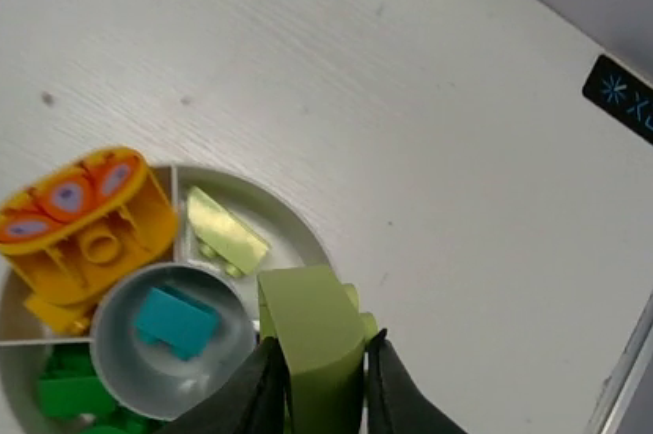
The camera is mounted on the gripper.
Question: Which side of the image would the orange lego at pixel (x=93, y=220) move toward on its way to the green lego at pixel (x=307, y=307), the left or the right?
Answer: right

Question: Image question: is the orange lego at pixel (x=93, y=220) up or down from the green lego at pixel (x=307, y=307)?
Answer: up

Question: Camera-relative depth: does the green lego at pixel (x=307, y=307) move closer or farther to get to the orange lego at pixel (x=93, y=220)?
Answer: farther

Question: is the orange lego at pixel (x=93, y=220) too wide for a gripper opening of 30 millimetres? Yes or no?
Answer: Yes.

